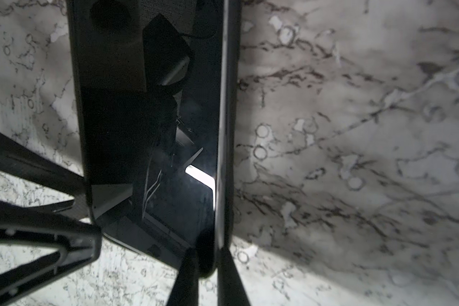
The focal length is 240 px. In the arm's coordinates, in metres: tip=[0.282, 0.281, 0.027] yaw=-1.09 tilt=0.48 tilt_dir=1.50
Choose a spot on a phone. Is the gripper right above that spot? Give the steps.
Phone: pixel (155, 174)
Where the gripper would land: (217, 243)
Gap right in the image: about -0.030 m
Gap up in the image: about 0.026 m
Image right, in the arm's axes = (cos(yaw), sin(yaw)) = (cos(-1.09), sin(-1.09)) = (0.462, -0.887)
Image up, in the arm's axes = (-sin(yaw), cos(yaw)) = (0.887, 0.462)
Move = gap right * image right + gap up * image up = -0.030 * (0.462, -0.887) + 0.026 * (0.887, 0.462) = (0.009, 0.039) m
New position = tip + move = (0.282, 0.281) + (0.009, 0.039) = (0.291, 0.320) m
Length of the move = sqrt(0.009^2 + 0.039^2) = 0.040 m
Lined up (within 0.02 m)? 0.040 >= 0.02, so no
